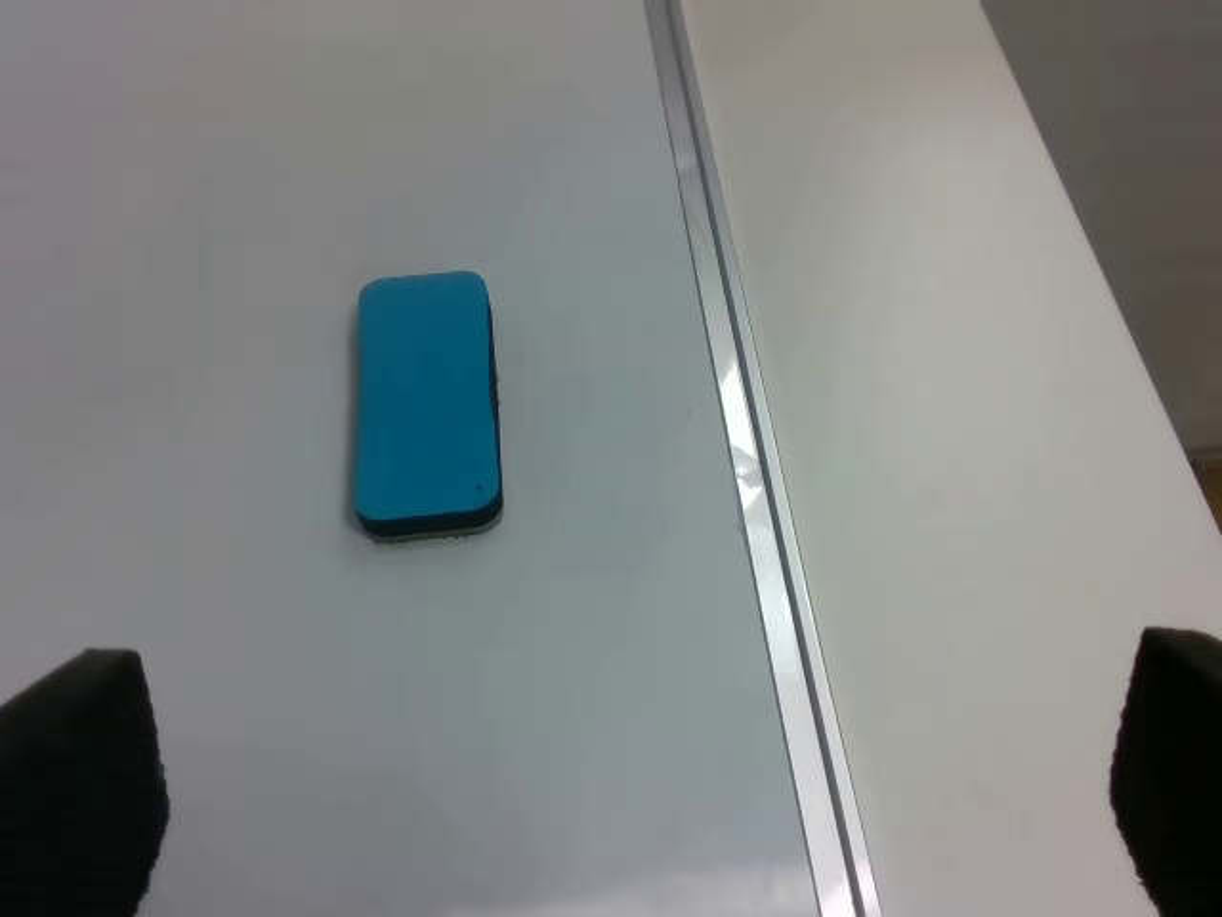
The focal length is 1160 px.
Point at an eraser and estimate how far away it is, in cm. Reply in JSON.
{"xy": [424, 402], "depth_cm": 42.7}
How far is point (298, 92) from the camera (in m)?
0.573
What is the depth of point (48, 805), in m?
0.096
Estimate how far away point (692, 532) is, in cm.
41.2
